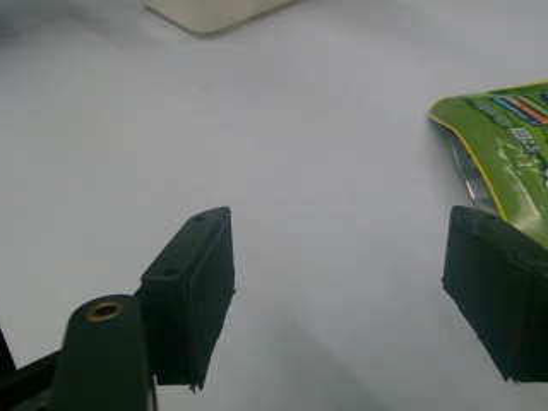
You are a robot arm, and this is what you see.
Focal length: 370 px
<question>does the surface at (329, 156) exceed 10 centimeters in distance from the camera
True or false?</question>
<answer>True</answer>
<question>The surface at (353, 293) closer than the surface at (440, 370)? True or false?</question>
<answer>False</answer>
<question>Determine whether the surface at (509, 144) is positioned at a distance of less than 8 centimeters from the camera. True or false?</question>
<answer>False</answer>
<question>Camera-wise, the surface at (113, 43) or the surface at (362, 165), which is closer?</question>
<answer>The surface at (362, 165) is closer.</answer>
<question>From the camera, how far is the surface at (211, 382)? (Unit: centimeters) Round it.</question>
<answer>14 centimeters from the camera.</answer>
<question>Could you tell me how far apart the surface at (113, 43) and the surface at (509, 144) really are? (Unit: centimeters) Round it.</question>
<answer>Somewhere around 33 centimeters.</answer>
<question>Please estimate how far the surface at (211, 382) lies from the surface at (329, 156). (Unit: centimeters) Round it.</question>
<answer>The distance is about 13 centimeters.</answer>
